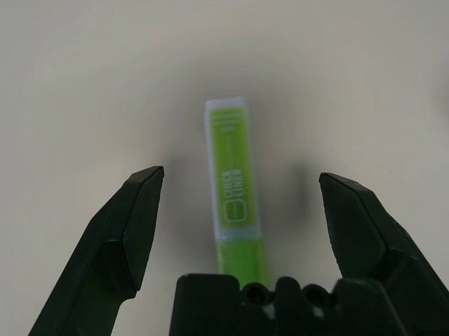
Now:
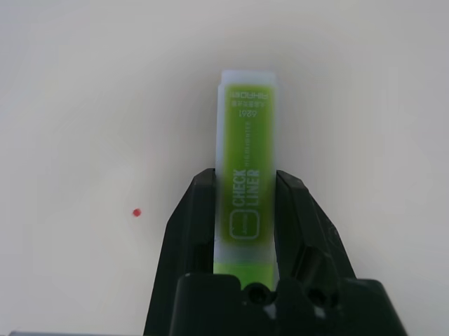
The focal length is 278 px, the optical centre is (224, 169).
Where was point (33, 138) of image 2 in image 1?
[62, 120]
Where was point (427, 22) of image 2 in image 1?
[418, 154]
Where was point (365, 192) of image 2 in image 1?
[327, 269]
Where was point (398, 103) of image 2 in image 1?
hidden
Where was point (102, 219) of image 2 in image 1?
hidden
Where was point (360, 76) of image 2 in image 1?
[356, 176]
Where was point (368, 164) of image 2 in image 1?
hidden
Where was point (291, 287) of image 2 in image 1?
on the gripper
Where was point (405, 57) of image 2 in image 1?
[394, 174]
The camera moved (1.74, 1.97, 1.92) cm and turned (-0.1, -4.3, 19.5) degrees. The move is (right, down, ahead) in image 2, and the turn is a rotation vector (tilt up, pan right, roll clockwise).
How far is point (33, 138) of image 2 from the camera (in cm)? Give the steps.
Same point in image 1: (62, 120)
Lens distortion: small
Without the rotation = (62, 120) rotated by (0.1, 4.3, -19.5) degrees = (82, 173)
Shift in x = 82 − 33 = 49 px
Pixels from centre = 82 − 224 = -142 px
Depth = (focal length × move right − pixels from centre × move ahead) / shift = (278 × 1.74 − (-142) × 1.92) / 49 = (483.72 − (-272.64)) / 49 = 756.36 / 49 = 15.4 cm
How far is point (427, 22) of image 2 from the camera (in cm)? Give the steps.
Same point in image 1: (418, 154)
Lens distortion: small
Without the rotation = (418, 154) rotated by (0.1, 4.3, -19.5) degrees = (433, 81)
Shift in y = 81 − 22 = 59 px
Pixels from centre = 81 − 169 = -88 px
Depth = (focal length × move down − pixels from centre × move ahead) / shift = (278 × 1.97 − (-88) × 1.92) / 59 = (547.66 − (-168.96)) / 59 = 716.62 / 59 = 12.1 cm
